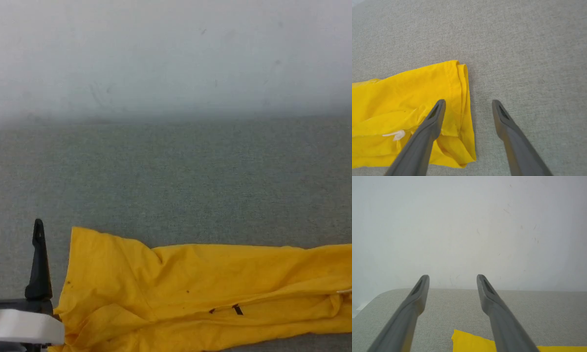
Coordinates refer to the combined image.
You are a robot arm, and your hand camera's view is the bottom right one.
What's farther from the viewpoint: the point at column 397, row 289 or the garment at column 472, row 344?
The point at column 397, row 289 is deeper.
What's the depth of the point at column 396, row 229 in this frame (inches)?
20.9 inches from the camera.
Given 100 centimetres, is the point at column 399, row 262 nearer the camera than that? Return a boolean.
True
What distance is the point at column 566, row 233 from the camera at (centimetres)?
The depth is 61.5 centimetres.
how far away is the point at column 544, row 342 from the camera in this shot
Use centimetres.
Maybe 27.5 centimetres.
